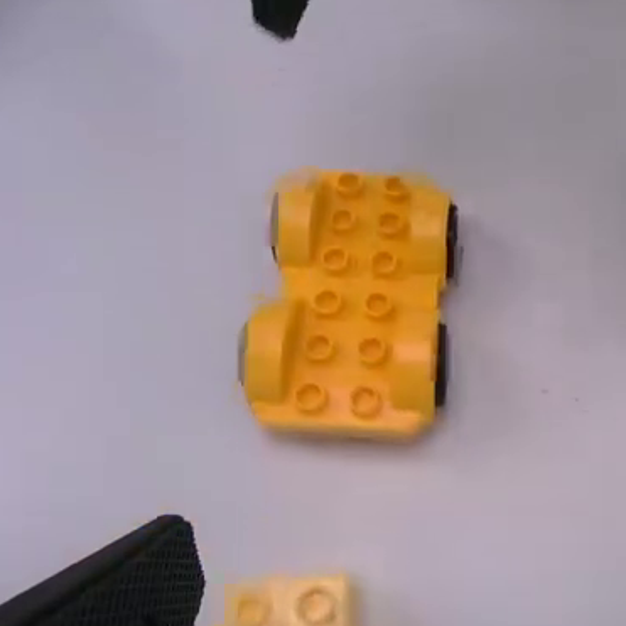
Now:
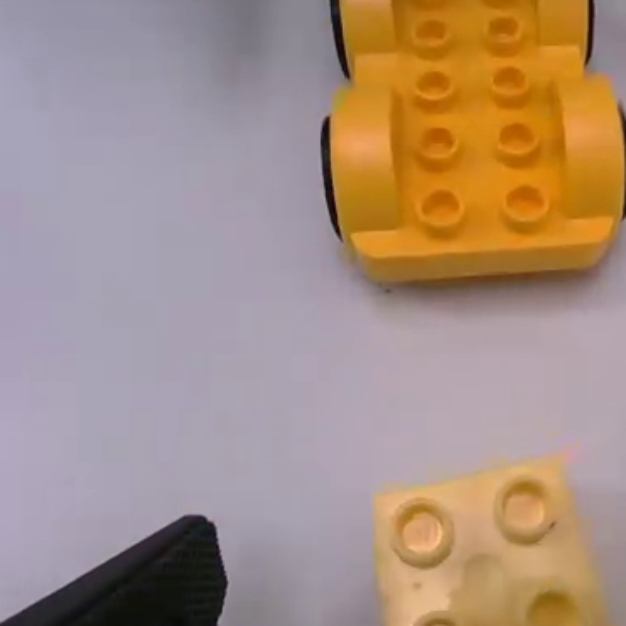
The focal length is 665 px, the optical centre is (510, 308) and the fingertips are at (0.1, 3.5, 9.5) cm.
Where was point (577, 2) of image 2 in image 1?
[437, 245]
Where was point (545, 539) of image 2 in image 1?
[324, 625]
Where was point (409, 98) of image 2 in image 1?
[308, 307]
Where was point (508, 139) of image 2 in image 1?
[365, 349]
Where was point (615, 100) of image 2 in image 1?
[432, 336]
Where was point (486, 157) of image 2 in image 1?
[351, 358]
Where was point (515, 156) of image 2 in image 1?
[367, 362]
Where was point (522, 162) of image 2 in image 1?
[373, 365]
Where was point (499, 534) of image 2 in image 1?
[296, 619]
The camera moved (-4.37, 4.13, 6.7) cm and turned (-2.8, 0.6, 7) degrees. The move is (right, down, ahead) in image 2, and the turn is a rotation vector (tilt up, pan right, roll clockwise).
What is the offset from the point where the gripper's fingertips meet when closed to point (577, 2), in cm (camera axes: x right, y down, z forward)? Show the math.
Match in image 1: (437, 245)
Lens distortion: small
With the camera's turn undone = (437, 245) rotated by (2.8, -0.6, -7) degrees = (420, 222)
Disparity in y = 222 - 2 = 220 px
Pixels from centre = 222 - 308 = -86 px
Depth = (focal length × move down - pixels from centre × move ahead) / disparity = (665 × 4.13 - (-86) × 6.7) / 220 = (2746.45 - (-576.2)) / 220 = 3322.65 / 220 = 15.1 cm
Right of the camera = (x - centre x) × depth / focal length = (577 - 510) × 15.1 / 665 = 1.5 cm
Down from the camera = (y - centre y) × depth / focal length = (2 - 308) × 15.1 / 665 = -6.9 cm
Offset = (right, down, depth) - fingertips = (1.5, -6.9, 15.1) - (0.1, 3.5, 9.5) = (1.4, -10.4, 5.6) cm
Would closing now pinch that exact spot? no
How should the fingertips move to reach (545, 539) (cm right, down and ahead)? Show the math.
Match in image 1: (324, 625)
Lens distortion: small
With the camera's turn undone = (324, 625) rotated by (2.8, -0.6, -7) degrees = (358, 607)
Disparity in x = 358 - 545 = -187 px
Pixels from centre = 358 - 510 = -152 px
Depth = (focal length × move right - pixels from centre × move ahead) / disparity = (665 × (-4.37) - (-152) × 6.7) / (-187) = (-2906.05 - (-1018.4)) / (-187) = -1887.65 / (-187) = 10.1 cm
Right of the camera = (x - centre x) × depth / focal length = (545 - 510) × 10.1 / 665 = 0.5 cm
Down from the camera = (y - centre y) × depth / focal length = (539 - 308) × 10.1 / 665 = 3.5 cm
Offset = (right, down, depth) - fingertips = (0.5, 3.5, 10.1) - (0.1, 3.5, 9.5) = (0.4, 0.0, 0.6) cm
Would closing now pinch that exact spot? maybe
